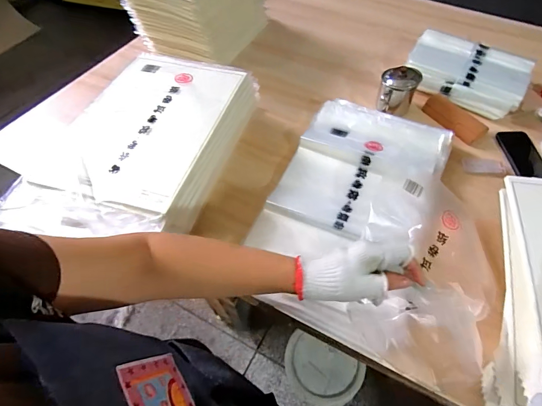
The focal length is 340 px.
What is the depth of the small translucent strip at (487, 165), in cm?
78.0
